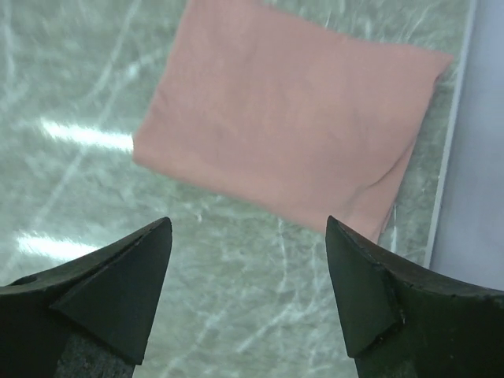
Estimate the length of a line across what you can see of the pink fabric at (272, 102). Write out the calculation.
Real span ~ 27.7 cm
Edges: (167, 64), (410, 153)
Span in the image = sqrt((410 - 167)**2 + (153 - 64)**2) = 259 px
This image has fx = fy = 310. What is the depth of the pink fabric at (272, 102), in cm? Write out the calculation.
Depth = focal length * real span / span in the image = 310 * 27.7 / 259 = 33.2 cm
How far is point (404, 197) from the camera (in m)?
0.351
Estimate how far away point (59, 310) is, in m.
0.066
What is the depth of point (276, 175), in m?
0.323
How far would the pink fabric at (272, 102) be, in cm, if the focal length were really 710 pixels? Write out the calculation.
Depth = focal length * real span / span in the image = 710 * 27.7 / 259 = 75.9 cm
